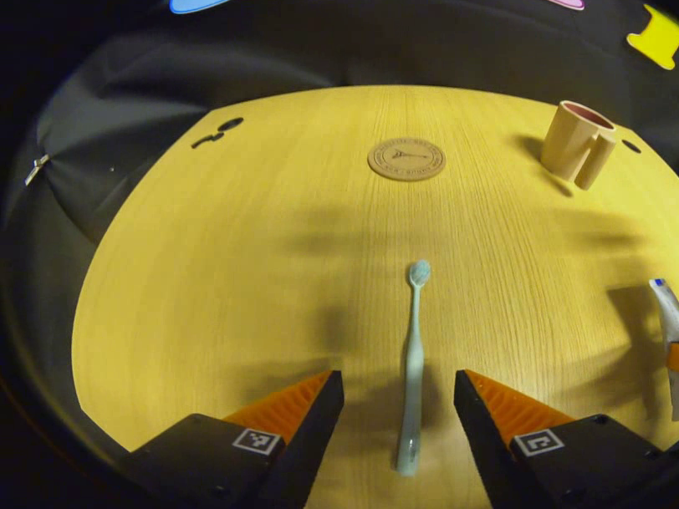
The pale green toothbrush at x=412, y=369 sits 14.6 cm from the camera.
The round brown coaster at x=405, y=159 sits 27.5 cm from the camera.
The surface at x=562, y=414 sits 6.1 cm from the camera.
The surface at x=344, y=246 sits 21.5 cm from the camera.
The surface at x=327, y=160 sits 29.3 cm from the camera.
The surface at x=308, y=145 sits 32.1 cm from the camera.
